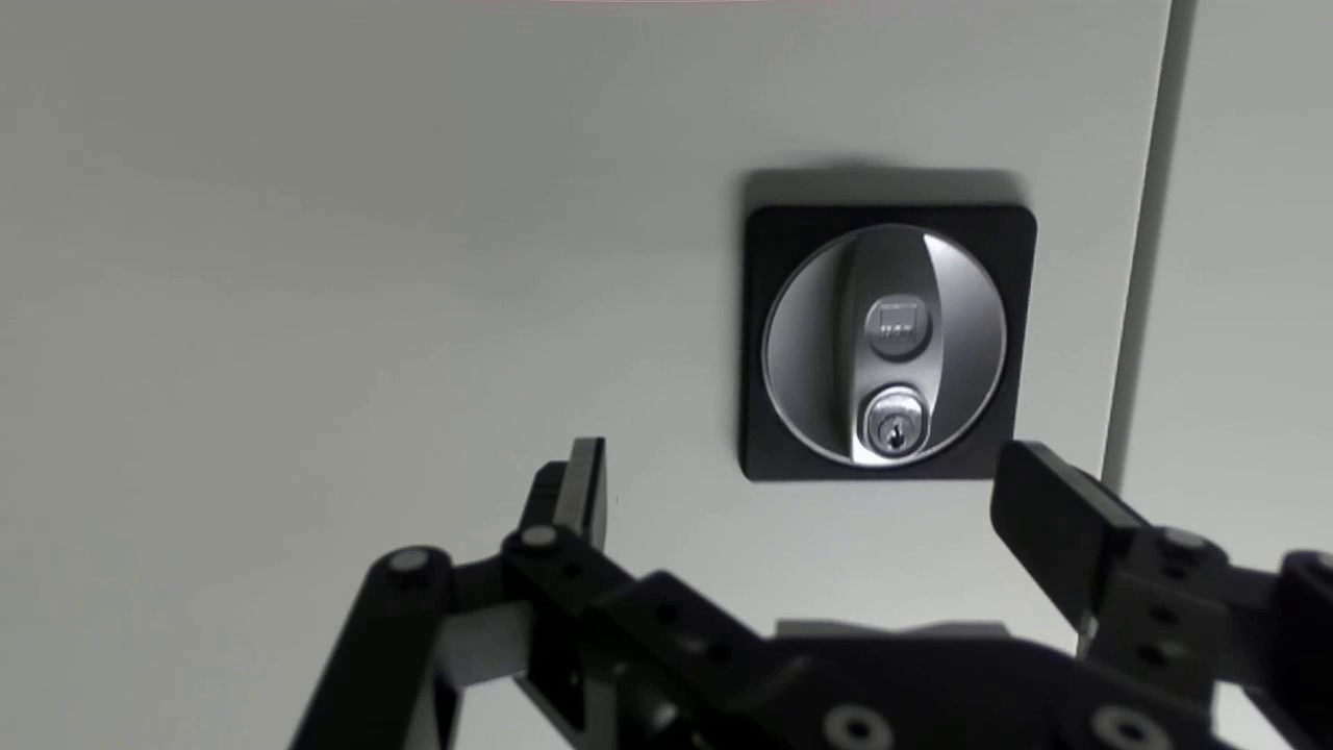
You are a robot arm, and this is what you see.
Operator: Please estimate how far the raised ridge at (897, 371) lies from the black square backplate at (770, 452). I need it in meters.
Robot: roughly 0.046 m
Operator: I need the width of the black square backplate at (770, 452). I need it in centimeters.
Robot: roughly 8.8 cm
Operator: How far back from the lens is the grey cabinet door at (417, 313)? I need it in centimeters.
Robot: roughly 21.6 cm
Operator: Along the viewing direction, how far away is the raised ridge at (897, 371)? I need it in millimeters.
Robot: roughly 208 mm
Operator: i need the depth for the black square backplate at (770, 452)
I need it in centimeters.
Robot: roughly 22.4 cm
